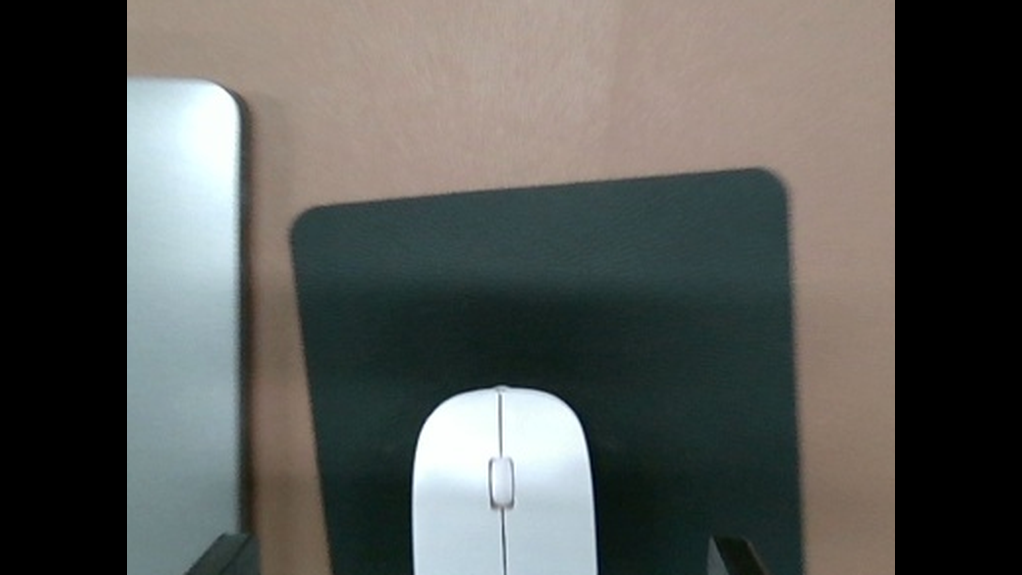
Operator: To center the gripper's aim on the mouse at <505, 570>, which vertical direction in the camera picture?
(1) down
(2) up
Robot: 1
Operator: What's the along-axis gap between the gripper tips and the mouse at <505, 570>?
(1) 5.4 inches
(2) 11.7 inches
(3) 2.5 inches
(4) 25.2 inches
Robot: 3
